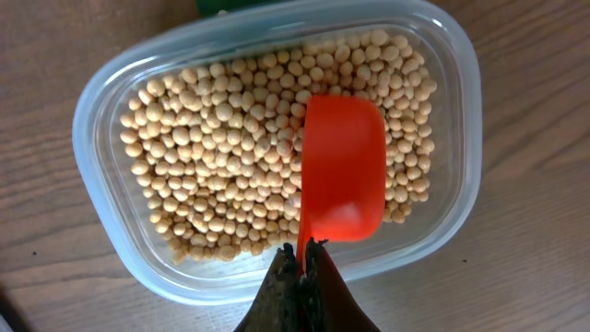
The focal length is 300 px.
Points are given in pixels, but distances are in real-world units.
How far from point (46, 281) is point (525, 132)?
1.148 ft

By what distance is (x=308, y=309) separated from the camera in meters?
0.065

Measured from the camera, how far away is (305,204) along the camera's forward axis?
0.341 feet

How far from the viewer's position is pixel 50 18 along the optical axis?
0.517 ft

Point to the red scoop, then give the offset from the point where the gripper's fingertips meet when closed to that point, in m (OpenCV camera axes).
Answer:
(343, 166), offset (0.018, -0.034, 0.010)

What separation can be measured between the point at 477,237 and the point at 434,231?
12.3cm

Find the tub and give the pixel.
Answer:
(461, 120)

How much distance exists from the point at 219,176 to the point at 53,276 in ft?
0.530

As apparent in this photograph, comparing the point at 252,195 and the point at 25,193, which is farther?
the point at 25,193

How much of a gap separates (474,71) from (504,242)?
0.183 meters

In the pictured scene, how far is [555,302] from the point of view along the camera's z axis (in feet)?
0.859

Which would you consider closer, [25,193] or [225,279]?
[225,279]

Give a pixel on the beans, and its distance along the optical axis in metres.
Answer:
(212, 157), 0.136 metres

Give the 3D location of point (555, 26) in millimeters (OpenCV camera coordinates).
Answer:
(166, -87, 188)

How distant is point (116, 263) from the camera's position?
8.14 inches

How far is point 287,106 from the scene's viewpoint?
0.133 m

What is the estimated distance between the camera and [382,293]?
239 millimetres

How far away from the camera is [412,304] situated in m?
0.246

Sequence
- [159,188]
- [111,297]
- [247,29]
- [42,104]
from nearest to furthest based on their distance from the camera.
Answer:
[247,29] → [159,188] → [42,104] → [111,297]

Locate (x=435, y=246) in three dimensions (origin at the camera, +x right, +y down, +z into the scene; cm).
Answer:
(6.6, 3.8, 13.8)
